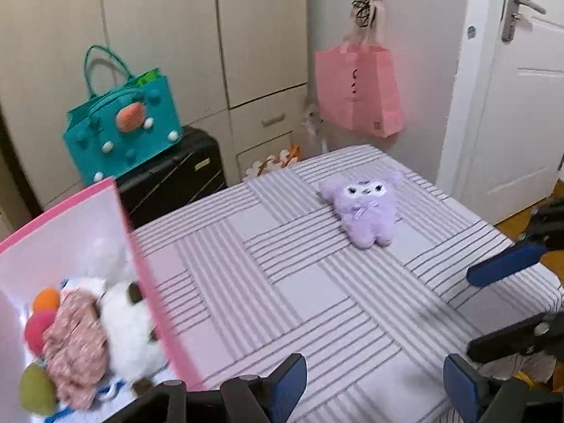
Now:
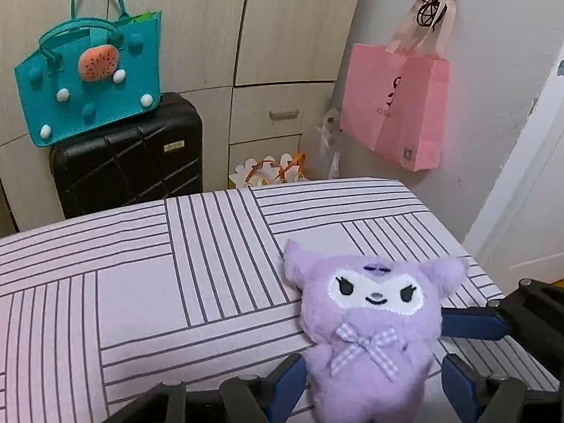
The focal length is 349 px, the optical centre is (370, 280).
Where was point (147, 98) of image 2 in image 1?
[174, 134]
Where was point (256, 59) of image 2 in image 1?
[240, 84]
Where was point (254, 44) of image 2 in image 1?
[236, 72]
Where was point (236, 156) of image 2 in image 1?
[244, 163]
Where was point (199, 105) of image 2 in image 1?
[209, 129]
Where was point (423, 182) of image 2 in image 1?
[395, 144]
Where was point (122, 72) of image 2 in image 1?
[150, 120]
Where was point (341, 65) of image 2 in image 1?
[308, 69]
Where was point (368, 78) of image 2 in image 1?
[333, 76]
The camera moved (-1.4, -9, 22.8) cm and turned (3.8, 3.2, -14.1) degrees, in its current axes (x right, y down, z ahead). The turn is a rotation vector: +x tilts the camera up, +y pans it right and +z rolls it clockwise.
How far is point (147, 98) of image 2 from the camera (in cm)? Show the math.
In image 1: (174, 134)
Lens distortion: too large to triangulate
Depth by eye ~ 49.5 cm
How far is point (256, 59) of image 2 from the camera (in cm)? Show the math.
In image 1: (240, 84)
Lens distortion: too large to triangulate
Depth by eye ~ 74.7 cm
